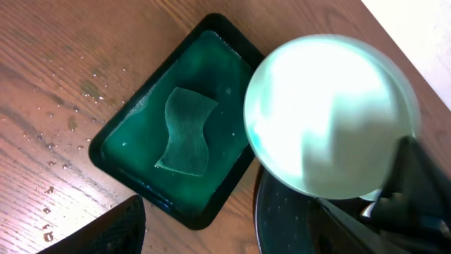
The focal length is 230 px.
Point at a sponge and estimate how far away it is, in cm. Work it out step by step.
Pixel: (188, 108)
Endpoints: (180, 172), (193, 91)
Apparent size = √((193 − 180)² + (172 − 91)²) = 82 px
Actual size ≈ 11.6 cm
Distance = focal length × actual size ÷ apparent size = 230 × 11.6 ÷ 82 = 32.5 cm
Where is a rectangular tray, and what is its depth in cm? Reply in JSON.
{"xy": [127, 147], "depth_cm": 31.4}
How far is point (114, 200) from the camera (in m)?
0.307
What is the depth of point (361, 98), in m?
0.236
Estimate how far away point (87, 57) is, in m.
0.304
